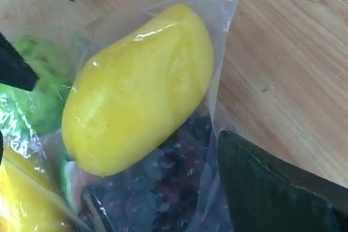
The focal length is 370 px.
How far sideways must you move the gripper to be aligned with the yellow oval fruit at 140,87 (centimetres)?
Right by 1.6 centimetres.

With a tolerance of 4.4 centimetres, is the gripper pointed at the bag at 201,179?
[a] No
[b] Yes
a

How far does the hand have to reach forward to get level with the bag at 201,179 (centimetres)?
1.7 centimetres.

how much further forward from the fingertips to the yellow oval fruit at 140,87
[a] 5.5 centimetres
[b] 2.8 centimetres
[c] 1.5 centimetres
a

